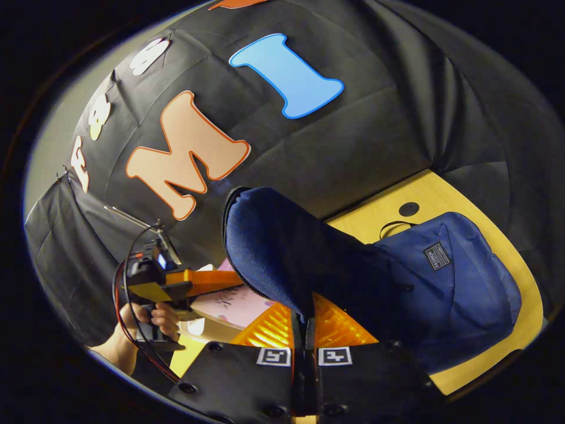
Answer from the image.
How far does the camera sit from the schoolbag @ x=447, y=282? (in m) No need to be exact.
0.18 metres
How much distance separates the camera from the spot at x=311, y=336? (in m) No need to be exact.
0.08 metres
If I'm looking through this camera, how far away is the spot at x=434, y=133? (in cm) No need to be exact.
34 centimetres
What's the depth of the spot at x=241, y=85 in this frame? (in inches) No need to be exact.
14 inches
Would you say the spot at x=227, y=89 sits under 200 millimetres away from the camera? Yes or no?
no
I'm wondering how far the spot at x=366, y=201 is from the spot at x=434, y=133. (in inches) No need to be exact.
12 inches
